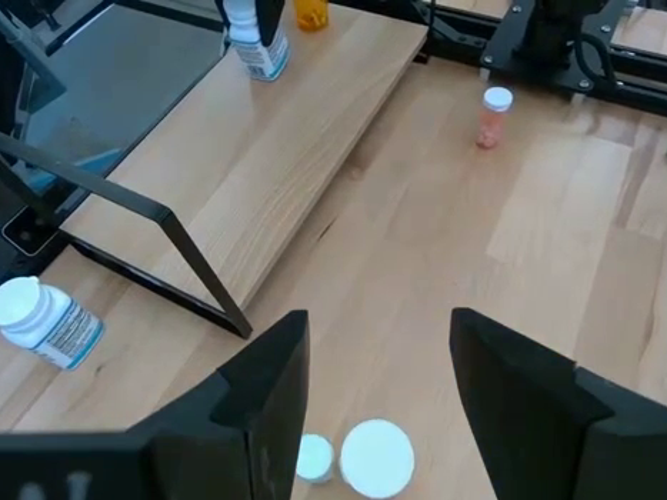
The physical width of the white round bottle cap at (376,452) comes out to 0.04 meters.
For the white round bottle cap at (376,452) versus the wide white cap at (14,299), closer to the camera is the white round bottle cap.
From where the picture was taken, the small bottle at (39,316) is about 0.34 meters away.
